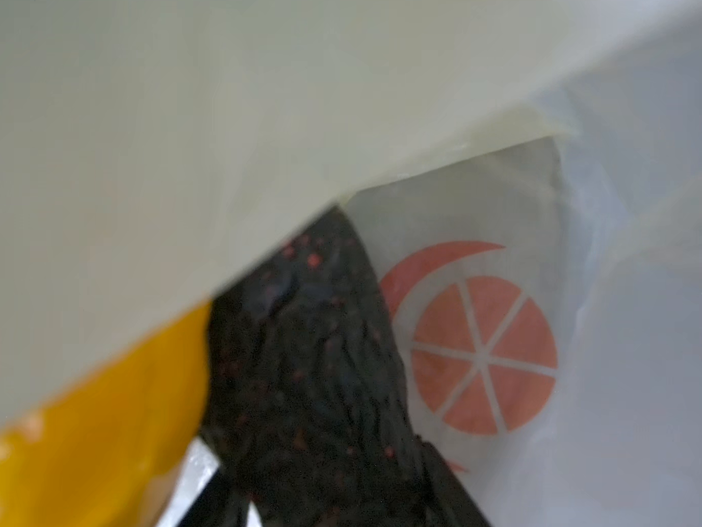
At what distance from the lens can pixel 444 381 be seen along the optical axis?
11.0 centimetres

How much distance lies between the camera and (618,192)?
0.113 meters

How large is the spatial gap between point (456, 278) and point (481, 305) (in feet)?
0.036

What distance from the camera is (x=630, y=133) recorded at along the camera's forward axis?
0.374 feet

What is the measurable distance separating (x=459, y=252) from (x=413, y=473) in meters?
0.061

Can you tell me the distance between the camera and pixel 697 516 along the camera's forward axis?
113mm

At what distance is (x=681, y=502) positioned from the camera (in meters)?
0.112

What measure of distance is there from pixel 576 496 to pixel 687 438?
1.50 inches

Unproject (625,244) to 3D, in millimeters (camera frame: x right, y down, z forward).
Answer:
(85, -5, 113)

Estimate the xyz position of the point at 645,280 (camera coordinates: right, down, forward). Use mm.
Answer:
(91, 5, 114)

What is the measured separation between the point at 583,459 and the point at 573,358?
2.9cm

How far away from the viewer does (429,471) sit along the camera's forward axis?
0.269 ft

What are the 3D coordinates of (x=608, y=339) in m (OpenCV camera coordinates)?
(0.080, 0.022, 0.113)

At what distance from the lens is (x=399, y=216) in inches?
4.36

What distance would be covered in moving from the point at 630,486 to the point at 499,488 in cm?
4.0

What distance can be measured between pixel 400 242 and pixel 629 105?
0.270 ft

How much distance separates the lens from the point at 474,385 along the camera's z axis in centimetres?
11.0

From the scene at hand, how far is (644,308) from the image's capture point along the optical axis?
0.372 ft
